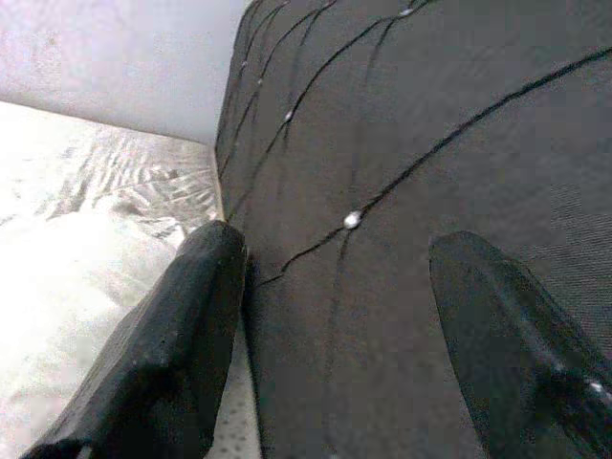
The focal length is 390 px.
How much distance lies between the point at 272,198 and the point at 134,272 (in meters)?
0.23

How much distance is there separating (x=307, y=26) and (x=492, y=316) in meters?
0.65

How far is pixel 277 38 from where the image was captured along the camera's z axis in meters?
0.76

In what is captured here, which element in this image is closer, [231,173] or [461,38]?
[461,38]

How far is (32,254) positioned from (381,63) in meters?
0.46

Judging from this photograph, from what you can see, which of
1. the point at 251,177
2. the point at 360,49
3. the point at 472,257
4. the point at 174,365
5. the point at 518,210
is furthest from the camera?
the point at 251,177

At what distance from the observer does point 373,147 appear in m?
0.35

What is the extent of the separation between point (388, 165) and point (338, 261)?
106 mm

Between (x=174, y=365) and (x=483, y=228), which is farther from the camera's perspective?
(x=483, y=228)

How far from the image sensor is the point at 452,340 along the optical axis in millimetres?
92

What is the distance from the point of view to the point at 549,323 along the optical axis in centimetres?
6.4

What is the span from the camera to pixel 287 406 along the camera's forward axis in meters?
0.44

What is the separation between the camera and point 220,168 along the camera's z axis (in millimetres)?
1137

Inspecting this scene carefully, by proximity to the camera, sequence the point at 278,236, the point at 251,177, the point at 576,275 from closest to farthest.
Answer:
the point at 576,275 < the point at 278,236 < the point at 251,177

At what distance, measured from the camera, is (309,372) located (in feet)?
1.31

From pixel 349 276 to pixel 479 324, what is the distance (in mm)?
278

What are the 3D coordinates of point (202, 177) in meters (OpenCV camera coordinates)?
(-0.302, -0.134, 1.115)

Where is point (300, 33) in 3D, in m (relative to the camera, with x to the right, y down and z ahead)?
(-0.012, -0.313, 0.641)

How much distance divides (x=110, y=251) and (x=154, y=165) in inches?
25.44

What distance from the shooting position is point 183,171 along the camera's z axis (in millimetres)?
1110

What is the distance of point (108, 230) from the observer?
54.6 centimetres

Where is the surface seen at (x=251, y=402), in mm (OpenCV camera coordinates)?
(-78, 248, 543)

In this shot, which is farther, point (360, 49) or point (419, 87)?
point (360, 49)
